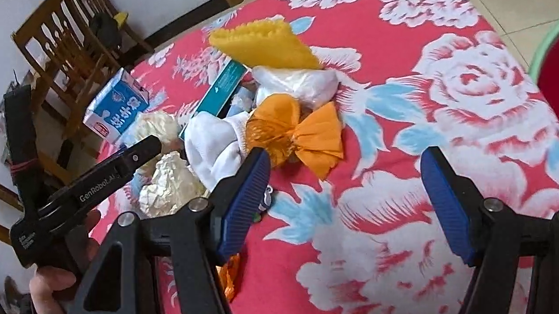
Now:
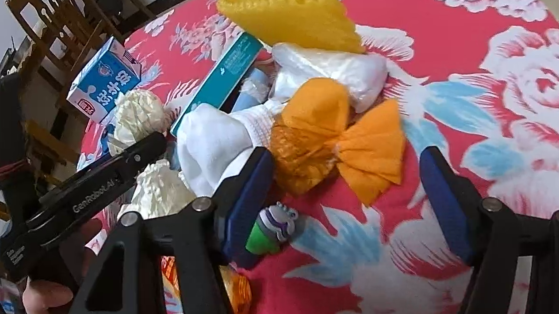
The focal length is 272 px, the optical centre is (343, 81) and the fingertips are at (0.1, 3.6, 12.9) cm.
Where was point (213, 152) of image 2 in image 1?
[209, 144]
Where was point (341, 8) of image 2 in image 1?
[296, 37]
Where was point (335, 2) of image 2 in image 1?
[289, 34]
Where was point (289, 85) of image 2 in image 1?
[265, 97]
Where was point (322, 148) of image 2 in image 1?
[283, 136]
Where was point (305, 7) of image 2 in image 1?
[270, 39]
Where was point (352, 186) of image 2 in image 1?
[309, 165]
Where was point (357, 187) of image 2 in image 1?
[313, 165]
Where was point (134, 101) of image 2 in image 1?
[148, 121]
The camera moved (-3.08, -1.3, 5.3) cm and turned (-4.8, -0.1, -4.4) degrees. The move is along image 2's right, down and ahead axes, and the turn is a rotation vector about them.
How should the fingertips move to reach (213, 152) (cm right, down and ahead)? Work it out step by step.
Match in image 1: (209, 144)
Lens distortion: large, but it has little effect on this depth
With the camera's turn undone = (209, 144) rotated by (4.8, 0.1, 4.4) degrees = (208, 110)
Parallax in y = 110 − 152 = -42 px
Pixels from centre = 110 − 81 = 29 px
Depth = (focal length × move down − pixels from centre × move ahead) ÷ parallax = (272 × (-1.3) − 29 × 5.3) ÷ (-42) = (-353.6 − 153.7) ÷ (-42) = -507.3 ÷ (-42) = 12.1 cm
Right of the camera ≈ -6.5 cm
Down from the camera ≈ 3.5 cm
Offset = (right, down, depth) − fingertips = (-6.5, 3.5, 12.1) − (0.1, 3.6, 12.9) = (-6.6, -0.1, -0.8) cm
Between the fingers? no
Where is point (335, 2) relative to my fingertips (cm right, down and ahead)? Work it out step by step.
Match in image 1: (289, 34)
Lens distortion: small
With the camera's turn undone = (289, 34) rotated by (4.8, 0.1, 4.4) degrees = (293, 6)
Parallax in x = 293 − 335 = -42 px
Pixels from centre = 293 − 343 = -50 px
Depth = (focal length × move right − pixels from centre × move ahead) ÷ parallax = (272 × (-3.08) − (-50) × 5.3) ÷ (-42) = (-837.76 − (-265)) ÷ (-42) = -572.76 ÷ (-42) = 13.6 cm
Right of the camera ≈ -0.4 cm
Down from the camera ≈ -4.1 cm
Offset = (right, down, depth) − fingertips = (-0.4, -4.1, 13.6) − (0.1, 3.6, 12.9) = (-0.5, -7.7, 0.7) cm
Between the fingers? no
